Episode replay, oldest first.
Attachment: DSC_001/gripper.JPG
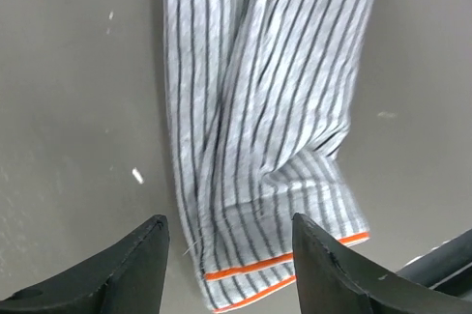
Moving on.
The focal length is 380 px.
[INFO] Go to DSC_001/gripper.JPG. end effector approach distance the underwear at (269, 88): 52 millimetres
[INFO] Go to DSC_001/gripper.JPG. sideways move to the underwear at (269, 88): 17 millimetres to the right
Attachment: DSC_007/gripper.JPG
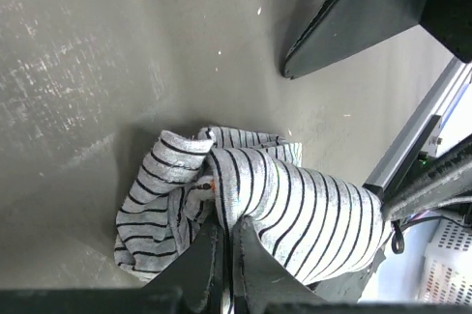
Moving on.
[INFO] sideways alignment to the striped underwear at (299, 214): 27 millimetres to the right
